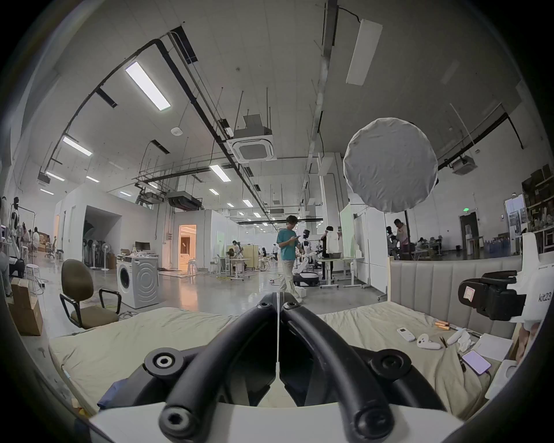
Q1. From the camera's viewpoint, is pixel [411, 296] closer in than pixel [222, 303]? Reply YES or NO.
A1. YES.

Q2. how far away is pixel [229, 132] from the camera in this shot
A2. Its depth is about 5.17 metres.

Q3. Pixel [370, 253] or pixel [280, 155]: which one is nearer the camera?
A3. Pixel [370, 253], by the look of it.

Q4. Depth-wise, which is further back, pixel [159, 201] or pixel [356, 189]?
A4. Pixel [159, 201] sits farther back.

